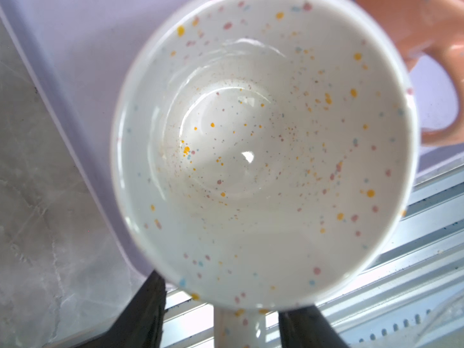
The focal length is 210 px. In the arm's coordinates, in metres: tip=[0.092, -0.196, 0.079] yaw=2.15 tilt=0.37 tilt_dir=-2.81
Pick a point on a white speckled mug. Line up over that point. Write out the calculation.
White speckled mug: at (226, 161)
Going straight down, the gripper lands at: (213, 217)
Gap right in the image ≈ 0.008 m
Gap up in the image ≈ 0.041 m
Image right, in the arm's axes = (cos(yaw), sin(yaw)) = (cos(2.15), sin(2.15)) = (-0.547, 0.837)
Image up, in the arm's axes = (-sin(yaw), cos(yaw)) = (-0.837, -0.547)
Move = gap right · image right + gap up · image up = 0.008 · (-0.547, 0.837) + 0.041 · (-0.837, -0.547) = (-0.039, -0.016) m
Target = tip + move = (0.092, -0.196) + (-0.039, -0.016) = (0.053, -0.212) m
Length of the move = √((-0.039)² + (-0.016)²) = 0.042 m
Lined up before the move (within 0.02 m)? 0.042 ≥ 0.02, so no
